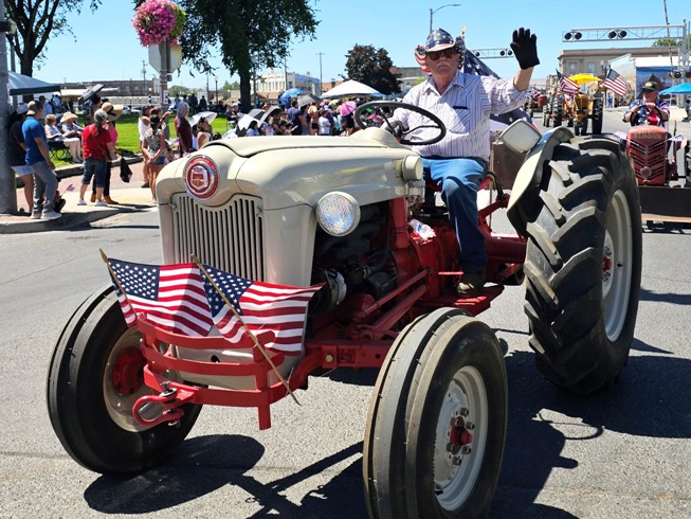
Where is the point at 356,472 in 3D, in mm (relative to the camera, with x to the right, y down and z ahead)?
(52, 1030, 4115)

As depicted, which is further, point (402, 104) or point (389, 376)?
point (402, 104)

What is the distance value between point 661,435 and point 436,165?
6.44 ft

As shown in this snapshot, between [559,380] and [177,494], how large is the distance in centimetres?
210

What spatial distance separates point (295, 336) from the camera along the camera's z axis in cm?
337

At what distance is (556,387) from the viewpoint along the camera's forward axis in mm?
5160

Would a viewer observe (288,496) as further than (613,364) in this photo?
No

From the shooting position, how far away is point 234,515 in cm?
372

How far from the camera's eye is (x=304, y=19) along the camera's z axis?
47.5 m

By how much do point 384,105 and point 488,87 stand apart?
79 centimetres

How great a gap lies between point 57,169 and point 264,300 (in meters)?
20.5

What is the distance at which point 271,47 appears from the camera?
1897 inches

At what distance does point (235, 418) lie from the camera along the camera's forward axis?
488 cm

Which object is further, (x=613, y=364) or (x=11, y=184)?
(x=11, y=184)

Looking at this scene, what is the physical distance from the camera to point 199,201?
3571mm

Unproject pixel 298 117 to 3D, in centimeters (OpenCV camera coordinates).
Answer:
(-126, -385, 2298)

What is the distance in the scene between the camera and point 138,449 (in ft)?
13.6

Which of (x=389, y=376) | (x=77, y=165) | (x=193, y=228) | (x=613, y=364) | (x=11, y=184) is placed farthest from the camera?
(x=77, y=165)

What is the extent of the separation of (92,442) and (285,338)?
1211 mm

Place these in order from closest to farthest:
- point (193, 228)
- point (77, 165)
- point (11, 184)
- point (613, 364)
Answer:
point (193, 228) → point (613, 364) → point (11, 184) → point (77, 165)

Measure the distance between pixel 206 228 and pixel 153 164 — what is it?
1384 cm

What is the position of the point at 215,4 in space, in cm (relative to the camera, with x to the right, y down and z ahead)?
(-695, -1360, 4550)

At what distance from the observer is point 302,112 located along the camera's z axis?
78.9ft
